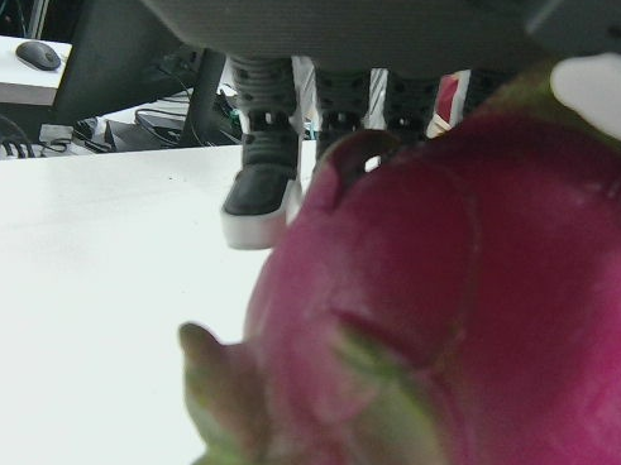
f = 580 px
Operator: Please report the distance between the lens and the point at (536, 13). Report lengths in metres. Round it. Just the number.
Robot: 0.07
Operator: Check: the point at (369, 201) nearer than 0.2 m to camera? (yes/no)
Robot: yes
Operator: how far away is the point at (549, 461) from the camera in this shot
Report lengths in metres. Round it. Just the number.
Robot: 0.09
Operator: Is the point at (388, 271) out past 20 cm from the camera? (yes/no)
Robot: no
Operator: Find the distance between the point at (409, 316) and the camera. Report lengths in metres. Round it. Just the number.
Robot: 0.09
